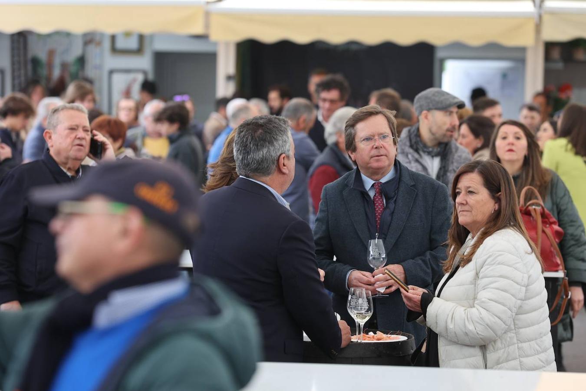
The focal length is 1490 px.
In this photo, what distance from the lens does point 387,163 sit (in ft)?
22.5

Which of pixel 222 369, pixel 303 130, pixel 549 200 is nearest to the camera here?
pixel 222 369

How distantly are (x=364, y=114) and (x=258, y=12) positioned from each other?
5284mm

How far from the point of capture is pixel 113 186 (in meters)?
2.30

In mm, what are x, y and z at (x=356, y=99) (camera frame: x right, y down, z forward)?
(1011, -1532, 23922)

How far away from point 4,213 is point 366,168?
1.68 metres

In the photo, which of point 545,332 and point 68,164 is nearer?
point 545,332

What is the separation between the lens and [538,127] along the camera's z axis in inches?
612

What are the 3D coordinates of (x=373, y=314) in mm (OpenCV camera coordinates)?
(361, 537, 6731)

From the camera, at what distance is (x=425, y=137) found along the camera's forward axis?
9177mm

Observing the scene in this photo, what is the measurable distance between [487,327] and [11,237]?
250cm

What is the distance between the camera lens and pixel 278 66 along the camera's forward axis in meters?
24.8

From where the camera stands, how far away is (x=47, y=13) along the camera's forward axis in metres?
12.0

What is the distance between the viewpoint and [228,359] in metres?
2.39

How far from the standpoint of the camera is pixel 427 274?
6.65 metres

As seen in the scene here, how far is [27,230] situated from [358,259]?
1542 mm

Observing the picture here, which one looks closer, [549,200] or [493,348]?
[493,348]

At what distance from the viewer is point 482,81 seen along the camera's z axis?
22574 millimetres

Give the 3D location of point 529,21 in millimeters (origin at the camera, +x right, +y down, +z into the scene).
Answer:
(1896, -1391, 11990)

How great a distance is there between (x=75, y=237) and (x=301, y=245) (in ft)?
9.81

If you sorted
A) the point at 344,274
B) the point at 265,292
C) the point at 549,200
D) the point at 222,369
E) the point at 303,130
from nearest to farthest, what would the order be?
the point at 222,369 < the point at 265,292 < the point at 344,274 < the point at 549,200 < the point at 303,130

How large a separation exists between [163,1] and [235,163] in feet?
18.0
